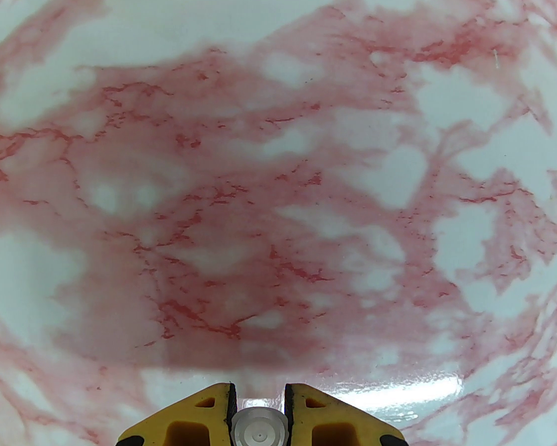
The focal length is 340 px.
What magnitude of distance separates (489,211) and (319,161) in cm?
6.8

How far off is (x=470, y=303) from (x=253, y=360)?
0.08 meters

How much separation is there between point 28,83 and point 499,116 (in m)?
0.18

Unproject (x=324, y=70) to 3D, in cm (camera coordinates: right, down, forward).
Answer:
(1.5, -4.8, 9.9)

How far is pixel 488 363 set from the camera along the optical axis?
0.369 feet

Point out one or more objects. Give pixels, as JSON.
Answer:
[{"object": "clear round pen cap", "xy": [258, 437]}]

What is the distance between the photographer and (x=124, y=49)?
0.09 metres

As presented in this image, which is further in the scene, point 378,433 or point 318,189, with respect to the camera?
point 318,189

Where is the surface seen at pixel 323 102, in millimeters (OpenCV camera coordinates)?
(14, -37, 100)

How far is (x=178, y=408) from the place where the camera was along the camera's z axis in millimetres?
71

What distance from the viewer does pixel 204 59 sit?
0.10m

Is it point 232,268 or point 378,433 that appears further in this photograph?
point 232,268

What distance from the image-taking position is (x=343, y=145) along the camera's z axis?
101mm

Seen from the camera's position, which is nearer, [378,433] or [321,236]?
[378,433]

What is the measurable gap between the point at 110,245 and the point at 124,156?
0.095 feet

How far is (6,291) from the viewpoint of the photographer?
97 mm

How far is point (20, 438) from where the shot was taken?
103mm

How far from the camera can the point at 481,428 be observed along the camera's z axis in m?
0.12
